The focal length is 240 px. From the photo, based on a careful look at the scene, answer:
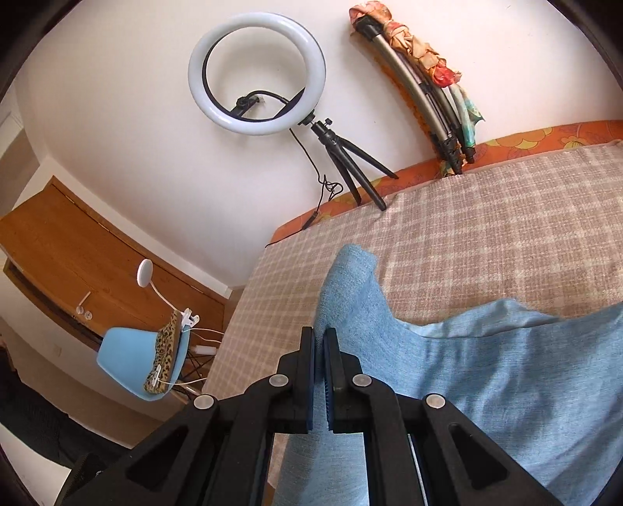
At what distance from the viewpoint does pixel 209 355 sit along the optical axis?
3.550ft

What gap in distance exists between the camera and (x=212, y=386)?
0.555 m

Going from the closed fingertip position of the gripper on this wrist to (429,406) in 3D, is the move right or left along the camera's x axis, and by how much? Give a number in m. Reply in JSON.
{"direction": "right", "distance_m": 0.035}

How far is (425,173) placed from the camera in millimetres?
409

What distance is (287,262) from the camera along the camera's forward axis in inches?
23.92

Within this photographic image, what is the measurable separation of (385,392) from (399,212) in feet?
1.269

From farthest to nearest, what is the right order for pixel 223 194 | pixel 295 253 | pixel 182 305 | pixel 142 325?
1. pixel 182 305
2. pixel 142 325
3. pixel 223 194
4. pixel 295 253

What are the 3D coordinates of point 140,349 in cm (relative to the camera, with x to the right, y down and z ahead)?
(-97.5, 45.6, 102.7)

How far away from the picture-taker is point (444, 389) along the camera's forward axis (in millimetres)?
188

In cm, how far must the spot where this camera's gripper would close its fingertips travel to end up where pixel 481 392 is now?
16.6

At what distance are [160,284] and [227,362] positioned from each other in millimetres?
1413

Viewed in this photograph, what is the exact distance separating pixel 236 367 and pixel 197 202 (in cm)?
66.1

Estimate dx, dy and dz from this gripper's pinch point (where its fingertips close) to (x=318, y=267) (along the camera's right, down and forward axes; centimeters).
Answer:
(0.7, -3.9, 36.4)

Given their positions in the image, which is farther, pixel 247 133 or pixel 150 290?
pixel 150 290

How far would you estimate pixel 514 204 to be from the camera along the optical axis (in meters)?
0.235

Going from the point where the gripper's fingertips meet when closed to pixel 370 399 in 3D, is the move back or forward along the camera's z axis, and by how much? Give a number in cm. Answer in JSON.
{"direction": "back", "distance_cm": 6.2}

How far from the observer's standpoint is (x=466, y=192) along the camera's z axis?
311mm

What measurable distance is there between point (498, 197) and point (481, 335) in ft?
0.688

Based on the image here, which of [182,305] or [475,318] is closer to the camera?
[475,318]

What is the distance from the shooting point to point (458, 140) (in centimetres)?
30.9

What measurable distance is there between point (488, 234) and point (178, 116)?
764 millimetres

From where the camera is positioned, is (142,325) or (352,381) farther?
(142,325)

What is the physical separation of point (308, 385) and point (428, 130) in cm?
44.1

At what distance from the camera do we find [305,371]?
0.085 meters

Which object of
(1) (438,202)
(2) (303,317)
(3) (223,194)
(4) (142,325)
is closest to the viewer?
(1) (438,202)

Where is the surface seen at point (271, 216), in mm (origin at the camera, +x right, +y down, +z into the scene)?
(-141, -171, 777)

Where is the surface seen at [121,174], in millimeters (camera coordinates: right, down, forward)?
(-971, -472, 844)
